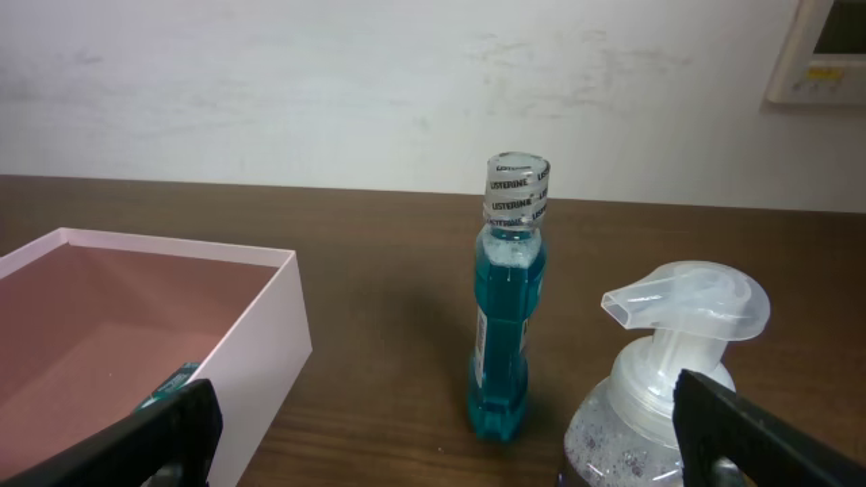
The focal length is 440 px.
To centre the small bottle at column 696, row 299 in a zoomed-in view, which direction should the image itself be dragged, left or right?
Left
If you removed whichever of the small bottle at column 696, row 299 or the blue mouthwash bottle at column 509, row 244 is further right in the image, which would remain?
The blue mouthwash bottle
